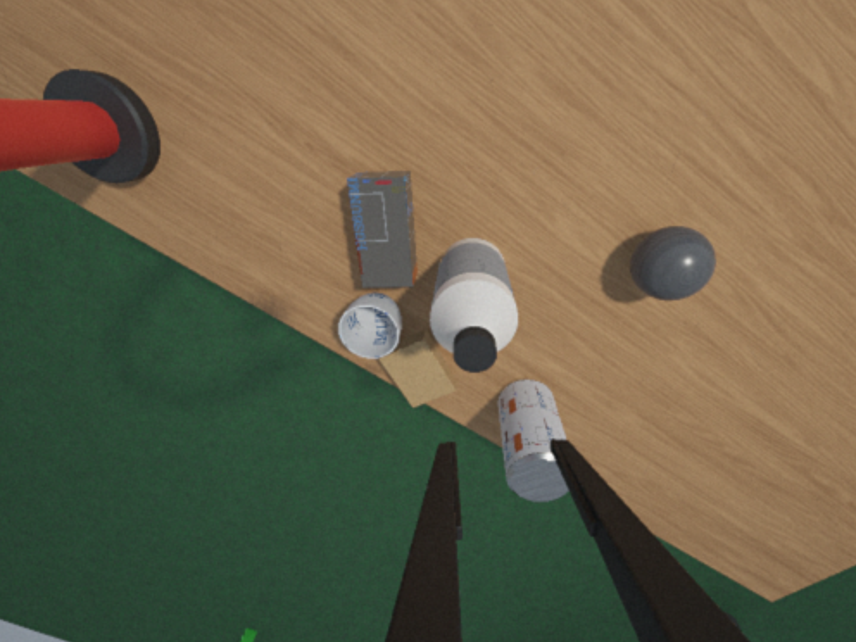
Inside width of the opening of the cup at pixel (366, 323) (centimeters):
5.7
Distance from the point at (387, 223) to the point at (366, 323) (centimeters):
12.8
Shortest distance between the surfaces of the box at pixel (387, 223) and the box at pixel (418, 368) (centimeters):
6.8
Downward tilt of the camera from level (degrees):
62
